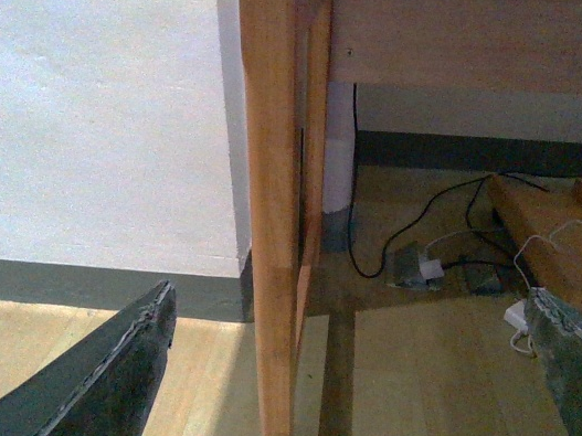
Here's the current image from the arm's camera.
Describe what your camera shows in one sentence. An upright wooden post stands in front of a white wall with a dark skirting board, with black and white cables and plugs lying on the floor to the right.
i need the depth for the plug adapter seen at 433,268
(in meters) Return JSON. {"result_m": 1.04}
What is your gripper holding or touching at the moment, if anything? Nothing that can be seen.
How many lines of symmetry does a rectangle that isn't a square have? A rectangle that isn't a square has two lines of symmetry.
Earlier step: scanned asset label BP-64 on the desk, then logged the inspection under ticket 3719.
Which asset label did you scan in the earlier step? BP-64
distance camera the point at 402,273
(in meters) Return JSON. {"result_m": 1.05}
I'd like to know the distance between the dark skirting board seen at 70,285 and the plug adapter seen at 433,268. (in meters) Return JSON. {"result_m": 0.78}
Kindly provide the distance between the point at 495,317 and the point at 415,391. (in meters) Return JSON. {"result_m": 0.31}
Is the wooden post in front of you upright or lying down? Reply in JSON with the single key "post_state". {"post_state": "upright"}
